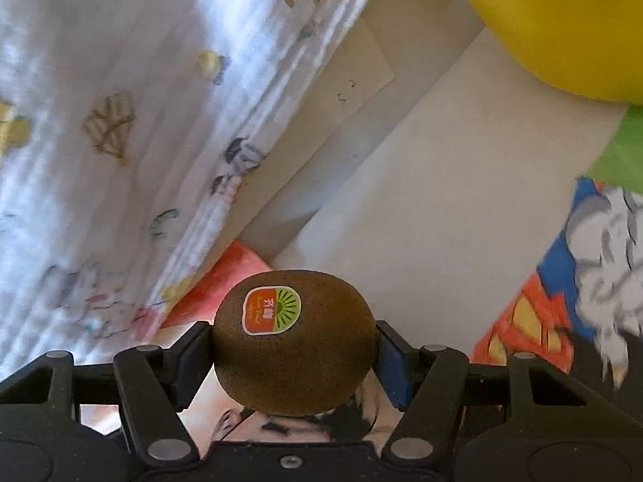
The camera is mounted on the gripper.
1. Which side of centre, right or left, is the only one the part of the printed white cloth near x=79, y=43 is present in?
left
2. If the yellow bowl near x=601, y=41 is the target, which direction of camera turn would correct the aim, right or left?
right
